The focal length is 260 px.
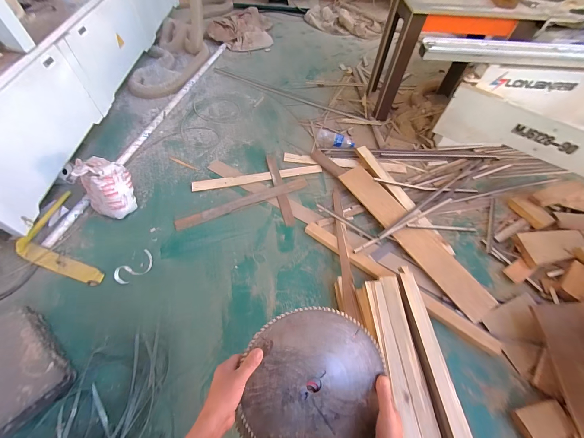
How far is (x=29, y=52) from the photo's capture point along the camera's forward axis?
1311mm

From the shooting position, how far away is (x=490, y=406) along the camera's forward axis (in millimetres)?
1194

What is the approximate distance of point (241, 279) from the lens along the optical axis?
1482mm

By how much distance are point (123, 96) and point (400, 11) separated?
2355 mm

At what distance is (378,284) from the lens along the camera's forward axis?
1288mm

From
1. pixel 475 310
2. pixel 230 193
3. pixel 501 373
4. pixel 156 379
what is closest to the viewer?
pixel 156 379

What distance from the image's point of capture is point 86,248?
146.6 cm

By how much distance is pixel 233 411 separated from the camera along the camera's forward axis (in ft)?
1.427

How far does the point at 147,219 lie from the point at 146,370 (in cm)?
85.4

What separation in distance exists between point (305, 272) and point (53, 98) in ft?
5.750

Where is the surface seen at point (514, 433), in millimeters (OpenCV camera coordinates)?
(994, 957, 1147)

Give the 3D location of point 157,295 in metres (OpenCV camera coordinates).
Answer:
(-0.730, 0.415, 1.387)

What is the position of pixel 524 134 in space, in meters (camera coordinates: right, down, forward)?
(1.486, -0.540, 1.638)

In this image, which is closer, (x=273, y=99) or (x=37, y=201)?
(x=37, y=201)

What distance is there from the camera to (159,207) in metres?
1.664

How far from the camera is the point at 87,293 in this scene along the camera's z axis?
1330mm

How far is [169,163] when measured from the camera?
1.902m

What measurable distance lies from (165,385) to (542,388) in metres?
1.763

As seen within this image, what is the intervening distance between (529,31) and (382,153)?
1205mm

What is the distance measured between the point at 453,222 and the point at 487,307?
58.9cm

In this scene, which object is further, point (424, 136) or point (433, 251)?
point (424, 136)

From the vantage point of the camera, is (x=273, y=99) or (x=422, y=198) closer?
(x=422, y=198)

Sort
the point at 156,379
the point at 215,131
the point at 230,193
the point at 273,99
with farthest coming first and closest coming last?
the point at 273,99 > the point at 215,131 > the point at 230,193 > the point at 156,379
